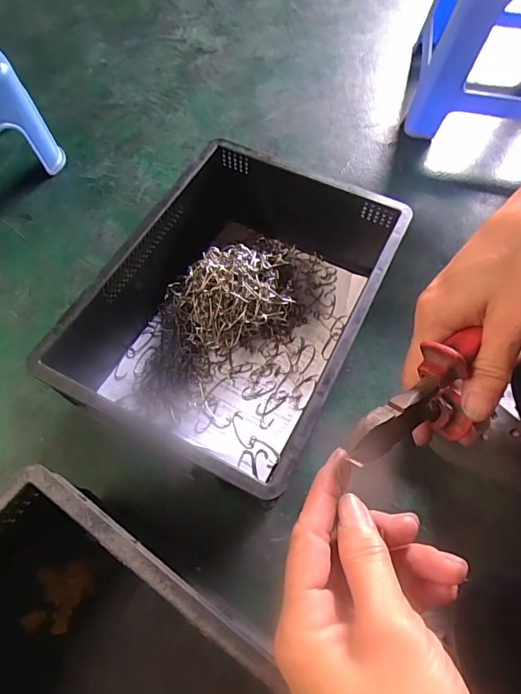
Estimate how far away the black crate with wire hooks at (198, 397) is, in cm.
46.1
